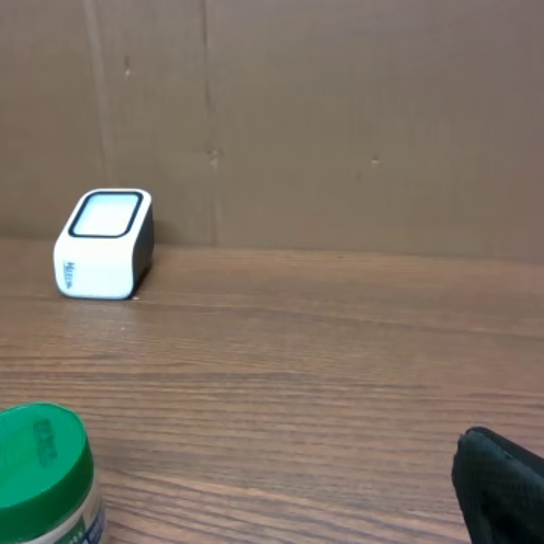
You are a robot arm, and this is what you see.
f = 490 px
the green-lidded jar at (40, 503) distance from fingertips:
15.7 cm.
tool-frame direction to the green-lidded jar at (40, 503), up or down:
Down.
